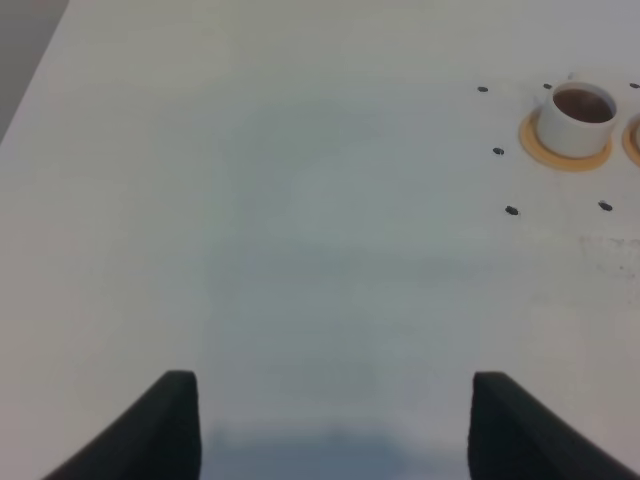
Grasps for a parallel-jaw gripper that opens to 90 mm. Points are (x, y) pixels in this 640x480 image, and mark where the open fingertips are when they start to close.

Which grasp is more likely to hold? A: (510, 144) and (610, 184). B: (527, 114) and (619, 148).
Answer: B

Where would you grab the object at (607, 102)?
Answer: [[523, 116], [622, 146]]

